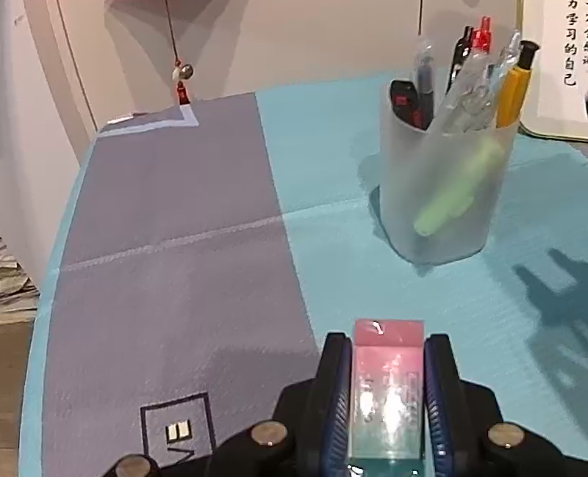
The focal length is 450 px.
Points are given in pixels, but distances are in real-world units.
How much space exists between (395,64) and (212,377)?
57.4cm

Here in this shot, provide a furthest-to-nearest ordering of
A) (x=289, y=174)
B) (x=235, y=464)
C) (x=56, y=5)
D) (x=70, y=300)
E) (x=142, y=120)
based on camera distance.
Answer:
(x=56, y=5), (x=142, y=120), (x=289, y=174), (x=70, y=300), (x=235, y=464)

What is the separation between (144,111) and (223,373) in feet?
1.77

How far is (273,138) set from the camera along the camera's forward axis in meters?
0.38

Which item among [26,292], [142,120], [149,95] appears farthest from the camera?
[26,292]

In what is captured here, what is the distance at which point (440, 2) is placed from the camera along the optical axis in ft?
1.89

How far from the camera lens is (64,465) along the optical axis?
0.645 feet

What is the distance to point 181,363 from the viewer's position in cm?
23.5

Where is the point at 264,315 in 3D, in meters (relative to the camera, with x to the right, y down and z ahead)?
(-0.017, 0.043, 0.252)

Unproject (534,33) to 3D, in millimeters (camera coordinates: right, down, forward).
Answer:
(192, -174, 307)

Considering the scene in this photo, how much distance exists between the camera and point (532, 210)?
11.14 inches

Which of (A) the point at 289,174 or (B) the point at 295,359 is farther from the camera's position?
(A) the point at 289,174

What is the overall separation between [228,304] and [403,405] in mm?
167

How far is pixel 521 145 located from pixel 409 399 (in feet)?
0.99

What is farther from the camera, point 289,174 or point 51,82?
point 51,82

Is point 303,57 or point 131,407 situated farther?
point 303,57

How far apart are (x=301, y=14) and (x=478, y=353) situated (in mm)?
529

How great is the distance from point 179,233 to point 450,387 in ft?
0.81

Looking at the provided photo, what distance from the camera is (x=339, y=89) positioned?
0.42 metres

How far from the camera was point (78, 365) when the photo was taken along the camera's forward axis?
0.785 feet

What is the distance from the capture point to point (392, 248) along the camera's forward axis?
10.81 inches

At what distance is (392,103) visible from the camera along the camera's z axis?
0.671 feet

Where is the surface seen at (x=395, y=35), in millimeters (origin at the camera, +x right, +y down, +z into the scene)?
(141, -304, 611)
